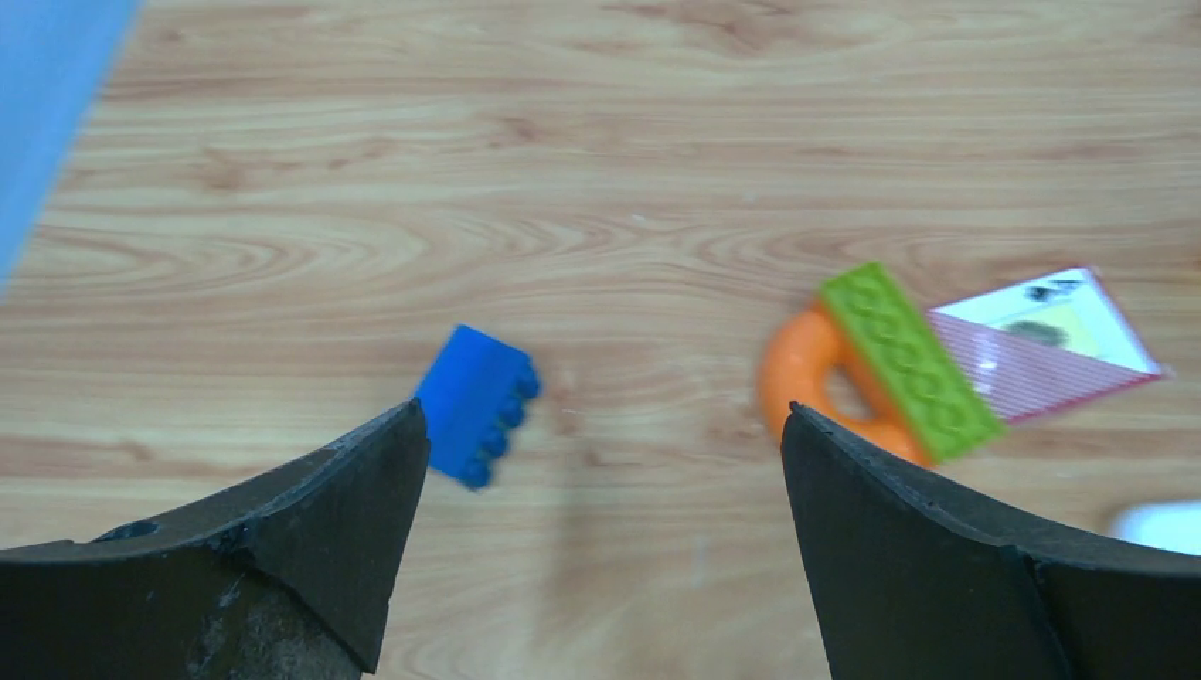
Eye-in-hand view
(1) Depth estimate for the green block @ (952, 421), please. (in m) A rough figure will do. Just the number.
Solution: 0.26
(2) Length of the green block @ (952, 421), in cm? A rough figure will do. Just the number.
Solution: 9
